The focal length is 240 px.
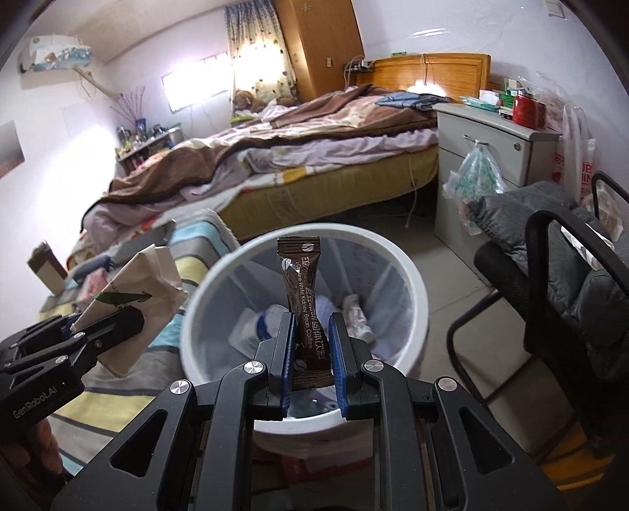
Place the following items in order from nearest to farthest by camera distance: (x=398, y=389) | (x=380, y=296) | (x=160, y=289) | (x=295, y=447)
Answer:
(x=398, y=389), (x=160, y=289), (x=295, y=447), (x=380, y=296)

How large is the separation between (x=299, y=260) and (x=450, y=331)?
59.3 cm

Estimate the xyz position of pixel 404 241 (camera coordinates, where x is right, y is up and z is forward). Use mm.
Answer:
(415, 81, 981)

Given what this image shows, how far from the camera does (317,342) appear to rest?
0.112 metres

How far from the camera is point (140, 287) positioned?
133 mm

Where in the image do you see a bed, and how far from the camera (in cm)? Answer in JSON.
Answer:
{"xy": [315, 149], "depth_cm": 80.7}

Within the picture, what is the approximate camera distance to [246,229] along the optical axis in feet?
2.653

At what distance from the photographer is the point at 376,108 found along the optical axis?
2.956 ft

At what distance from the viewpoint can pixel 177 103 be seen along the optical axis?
81.36 inches

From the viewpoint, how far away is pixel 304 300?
0.404 ft

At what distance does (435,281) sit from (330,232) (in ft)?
2.234

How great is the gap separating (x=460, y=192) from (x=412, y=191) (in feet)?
0.749

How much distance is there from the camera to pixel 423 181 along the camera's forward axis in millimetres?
813

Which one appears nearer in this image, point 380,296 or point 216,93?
point 380,296

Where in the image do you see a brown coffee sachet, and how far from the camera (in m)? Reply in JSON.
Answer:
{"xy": [303, 299], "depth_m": 0.124}

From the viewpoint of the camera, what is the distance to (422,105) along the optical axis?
0.730 metres

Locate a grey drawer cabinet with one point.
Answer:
(511, 162)

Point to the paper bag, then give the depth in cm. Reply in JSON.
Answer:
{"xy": [134, 299], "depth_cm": 13.1}

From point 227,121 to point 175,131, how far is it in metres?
0.604

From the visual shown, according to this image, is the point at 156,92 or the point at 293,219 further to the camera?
the point at 156,92

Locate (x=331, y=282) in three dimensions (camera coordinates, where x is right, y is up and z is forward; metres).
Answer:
(0.033, -0.029, 0.337)
